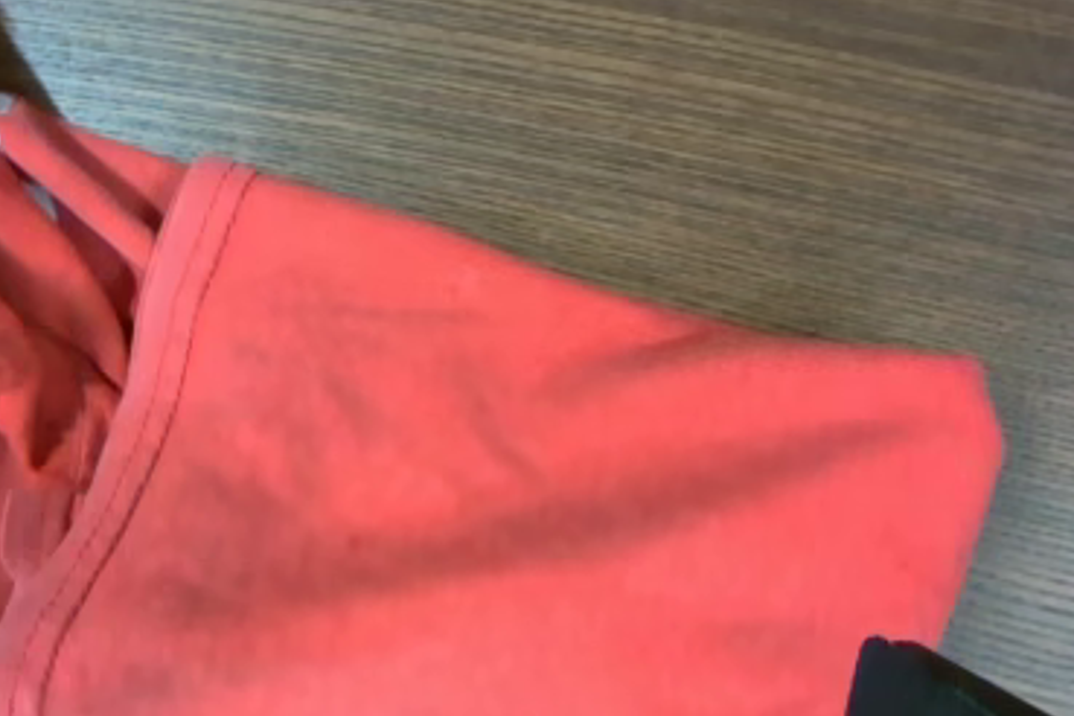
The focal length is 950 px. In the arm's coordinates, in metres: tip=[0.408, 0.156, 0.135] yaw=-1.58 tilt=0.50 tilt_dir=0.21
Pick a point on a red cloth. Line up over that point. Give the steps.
Red cloth: pixel (414, 542)
Spot straight below the gripper: (503, 512)
Offset right in the image: about -0.022 m
Offset up in the image: about -0.008 m
Image right, in the arm's axes = (cos(yaw), sin(yaw)) = (cos(-1.58), sin(-1.58)) = (-0.009, -1.000)
Image up, in the arm's axes = (-sin(yaw), cos(yaw)) = (1.000, -0.009)
Move = offset right * image right + offset up * image up = -0.022 * (-0.009, -1.000) + (-0.008) * (1.000, -0.009) = (-0.008, 0.022) m
New position = tip + move = (0.408, 0.156) + (-0.008, 0.022) = (0.400, 0.178) m
Distance to move = sqrt((-0.008)^2 + 0.022^2) = 0.023 m
Lined up before the move (within 0.02 m)? 0.023 >= 0.02, so no
